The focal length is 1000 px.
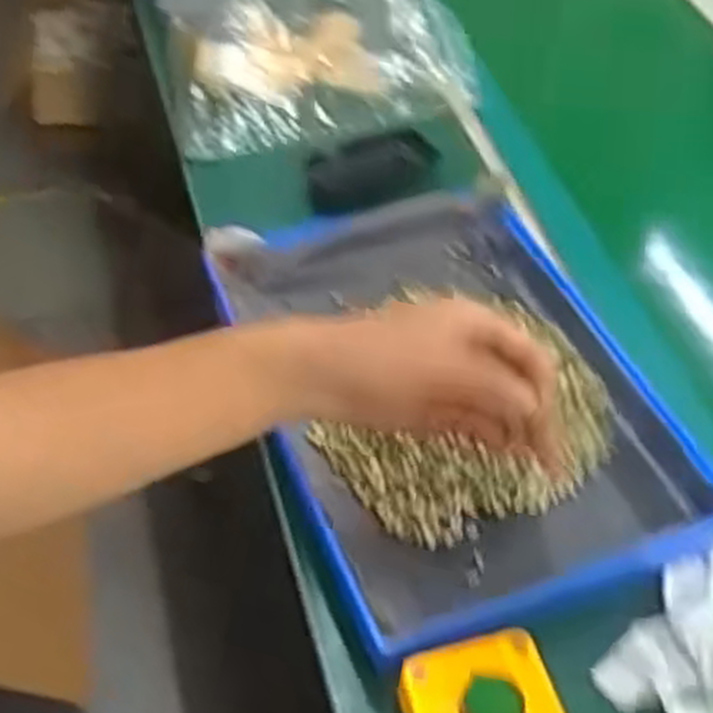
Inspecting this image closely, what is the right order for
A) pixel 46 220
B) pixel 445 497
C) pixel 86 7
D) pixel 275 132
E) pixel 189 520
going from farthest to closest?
pixel 86 7
pixel 46 220
pixel 189 520
pixel 275 132
pixel 445 497

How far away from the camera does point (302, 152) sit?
0.823 metres

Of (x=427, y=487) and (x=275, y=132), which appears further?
(x=275, y=132)

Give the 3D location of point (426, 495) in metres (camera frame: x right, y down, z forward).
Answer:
(0.042, 0.083, 0.602)

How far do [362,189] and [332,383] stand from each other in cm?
33.4

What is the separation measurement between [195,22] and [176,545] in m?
0.706

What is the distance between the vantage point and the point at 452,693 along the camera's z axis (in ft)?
1.518

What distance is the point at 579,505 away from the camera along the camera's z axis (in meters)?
0.615

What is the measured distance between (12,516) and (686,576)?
383 millimetres

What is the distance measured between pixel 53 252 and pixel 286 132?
1076 mm

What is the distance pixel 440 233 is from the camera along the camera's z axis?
748 millimetres

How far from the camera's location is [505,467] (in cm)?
60.9

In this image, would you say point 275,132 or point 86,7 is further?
point 86,7

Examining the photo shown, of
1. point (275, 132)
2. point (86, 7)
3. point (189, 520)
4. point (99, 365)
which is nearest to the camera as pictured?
point (99, 365)

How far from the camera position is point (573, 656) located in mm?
551

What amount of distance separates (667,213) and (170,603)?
152.9 cm

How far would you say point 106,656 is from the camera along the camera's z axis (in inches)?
50.30

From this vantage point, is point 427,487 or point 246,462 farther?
point 246,462

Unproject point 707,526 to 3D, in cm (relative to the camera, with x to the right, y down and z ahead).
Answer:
(20.2, 9.8, 57.1)

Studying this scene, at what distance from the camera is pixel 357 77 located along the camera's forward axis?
35.60 inches

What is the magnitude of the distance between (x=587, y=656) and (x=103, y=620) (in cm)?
88.6

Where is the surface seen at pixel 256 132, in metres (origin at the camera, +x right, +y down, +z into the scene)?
(-0.084, -0.190, 0.842)

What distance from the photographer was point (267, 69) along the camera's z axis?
87.6 cm
